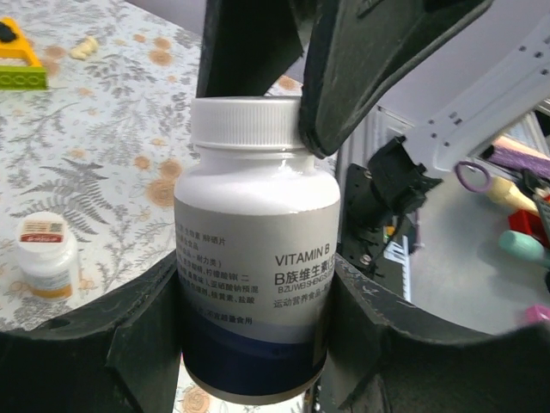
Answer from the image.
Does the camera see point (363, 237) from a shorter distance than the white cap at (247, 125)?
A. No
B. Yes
A.
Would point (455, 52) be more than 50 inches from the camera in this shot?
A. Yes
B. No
B.
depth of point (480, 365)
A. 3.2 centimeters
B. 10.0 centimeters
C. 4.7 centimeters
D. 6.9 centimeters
C.
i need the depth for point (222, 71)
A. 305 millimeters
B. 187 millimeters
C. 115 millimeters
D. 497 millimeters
C.
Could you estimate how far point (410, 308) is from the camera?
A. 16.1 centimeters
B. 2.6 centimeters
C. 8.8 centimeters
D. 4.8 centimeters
C.
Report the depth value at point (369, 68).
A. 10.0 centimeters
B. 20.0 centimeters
A.
